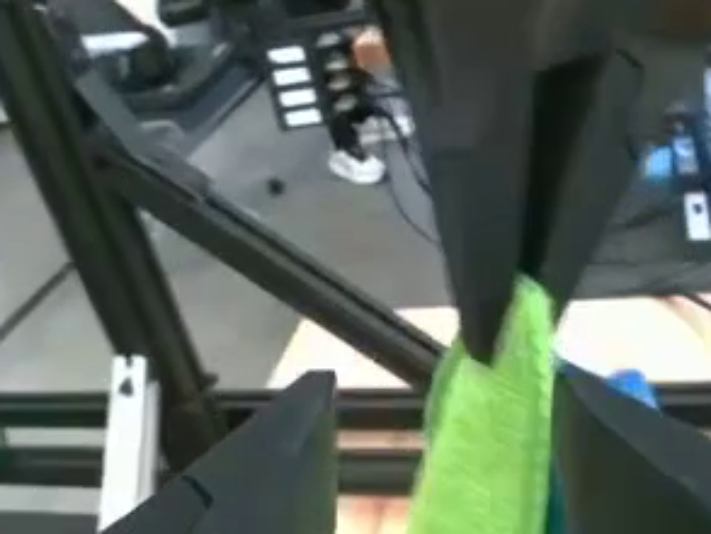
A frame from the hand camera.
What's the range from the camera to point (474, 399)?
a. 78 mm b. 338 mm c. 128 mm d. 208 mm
c. 128 mm
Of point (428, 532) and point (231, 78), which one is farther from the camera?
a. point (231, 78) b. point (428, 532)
a. point (231, 78)
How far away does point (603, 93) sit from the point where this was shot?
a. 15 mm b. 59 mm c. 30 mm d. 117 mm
d. 117 mm
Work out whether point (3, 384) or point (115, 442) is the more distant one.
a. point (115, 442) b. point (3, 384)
b. point (3, 384)
